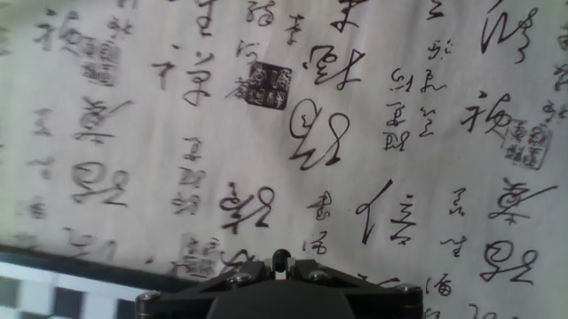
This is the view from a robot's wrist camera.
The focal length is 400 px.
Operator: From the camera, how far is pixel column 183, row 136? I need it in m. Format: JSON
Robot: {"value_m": 0.290}
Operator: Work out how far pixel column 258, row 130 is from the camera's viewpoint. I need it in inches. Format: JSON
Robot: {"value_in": 11.4}
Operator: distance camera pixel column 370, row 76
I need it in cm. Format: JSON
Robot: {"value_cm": 28.4}
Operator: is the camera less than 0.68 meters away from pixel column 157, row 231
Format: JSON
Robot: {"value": true}
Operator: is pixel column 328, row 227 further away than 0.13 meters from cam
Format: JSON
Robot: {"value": true}
